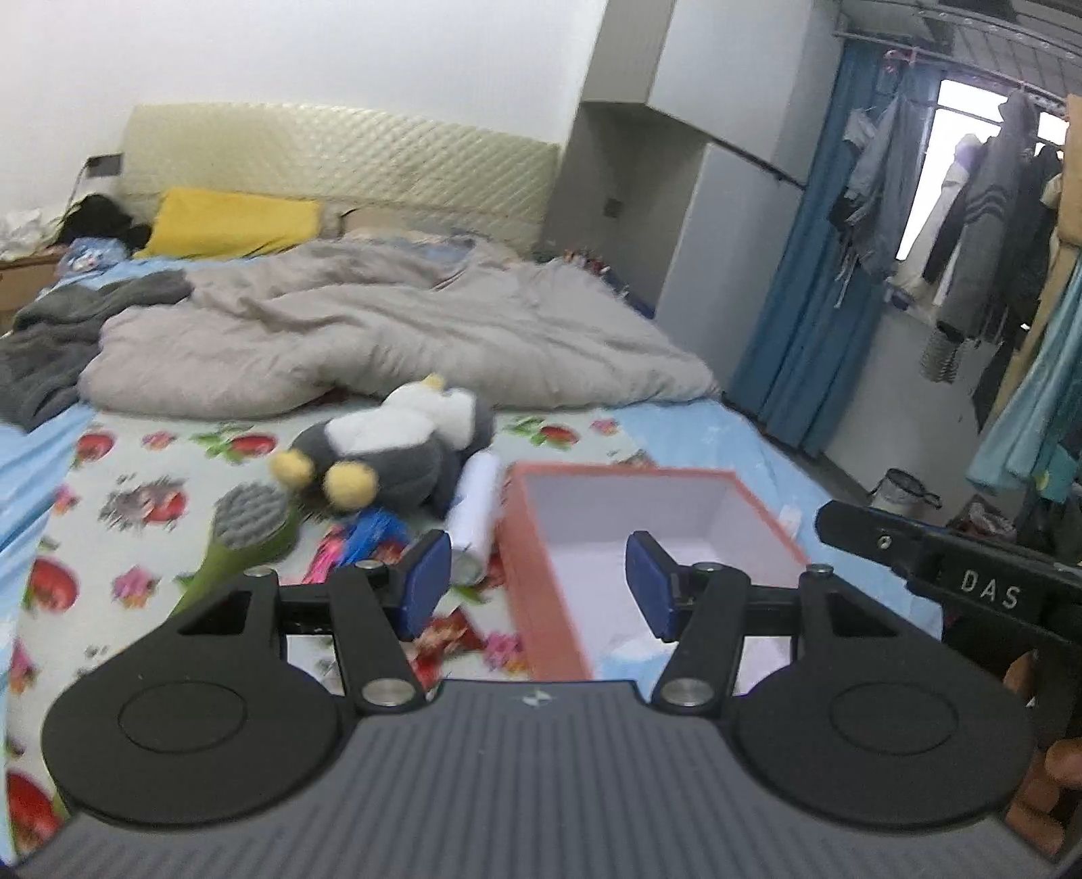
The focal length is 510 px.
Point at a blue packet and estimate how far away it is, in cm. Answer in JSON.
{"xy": [366, 535], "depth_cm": 47.0}
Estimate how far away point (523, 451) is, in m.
0.80
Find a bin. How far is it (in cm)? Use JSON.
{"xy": [903, 489], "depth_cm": 175.2}
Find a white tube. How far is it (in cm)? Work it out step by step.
Pixel: (477, 514)
Edges: (448, 513), (496, 522)
Size in pixels = √((496 − 448)² + (522 − 513)²) = 49 px
True size ≈ 5.5 cm
Distance from the camera = focal length × true size ÷ size in pixels = 510 × 5.5 ÷ 49 = 57.2 cm
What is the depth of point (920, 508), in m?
1.78
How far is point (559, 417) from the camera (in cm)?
92.3
